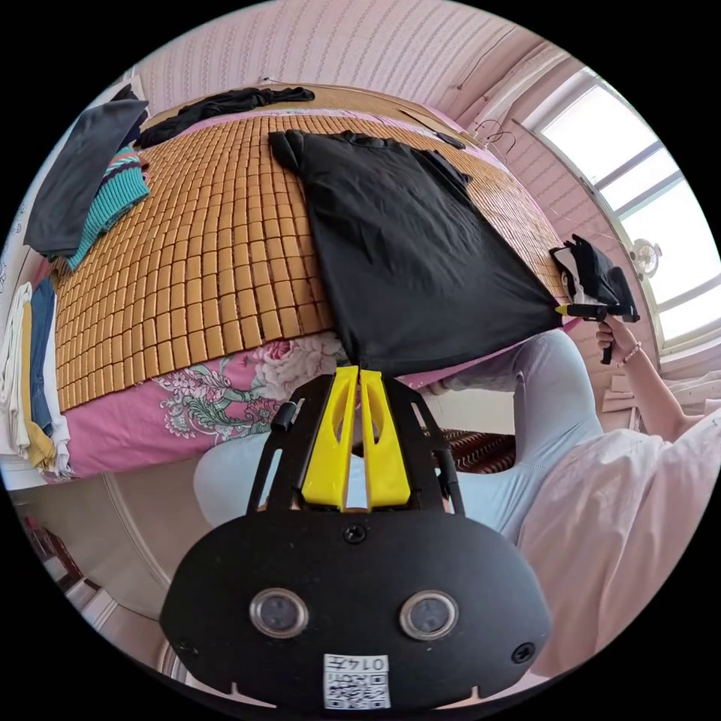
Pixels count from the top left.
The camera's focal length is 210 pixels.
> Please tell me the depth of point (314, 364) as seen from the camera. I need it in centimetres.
27 cm
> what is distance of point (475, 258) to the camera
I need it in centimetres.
41 cm
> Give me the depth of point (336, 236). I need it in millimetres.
309 mm
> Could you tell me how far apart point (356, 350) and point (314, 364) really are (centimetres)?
6 cm
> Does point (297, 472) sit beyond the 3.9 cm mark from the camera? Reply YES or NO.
YES
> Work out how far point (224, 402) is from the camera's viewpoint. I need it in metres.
0.23 m
